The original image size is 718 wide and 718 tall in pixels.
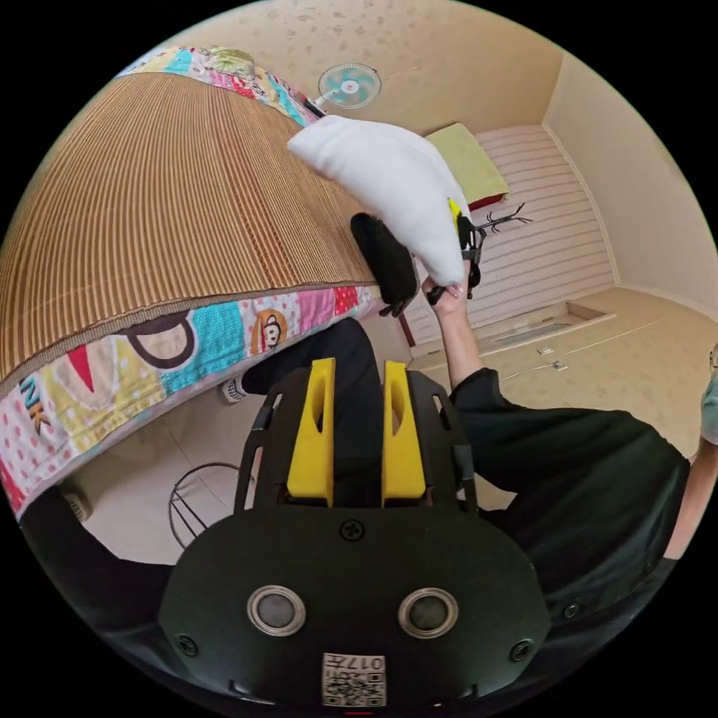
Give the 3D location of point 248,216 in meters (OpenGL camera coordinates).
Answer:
(-0.224, 0.297, -0.314)

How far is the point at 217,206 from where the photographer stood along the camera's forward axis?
0.824ft

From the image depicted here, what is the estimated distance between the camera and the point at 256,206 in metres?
0.34

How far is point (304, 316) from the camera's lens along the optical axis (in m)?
0.42

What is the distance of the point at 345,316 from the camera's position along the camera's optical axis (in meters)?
0.59

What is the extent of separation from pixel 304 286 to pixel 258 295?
5.02 inches

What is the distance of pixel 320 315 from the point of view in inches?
18.59

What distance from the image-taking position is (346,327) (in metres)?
0.56

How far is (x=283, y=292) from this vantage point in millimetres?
367

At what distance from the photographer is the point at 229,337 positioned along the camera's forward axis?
0.28 metres

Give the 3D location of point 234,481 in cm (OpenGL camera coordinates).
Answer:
(-73.8, -65.3, -97.2)

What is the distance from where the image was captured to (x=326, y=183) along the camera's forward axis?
70.6 centimetres

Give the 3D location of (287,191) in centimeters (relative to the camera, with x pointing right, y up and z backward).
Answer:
(-21.1, 49.6, -44.5)

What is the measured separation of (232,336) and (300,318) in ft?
0.52
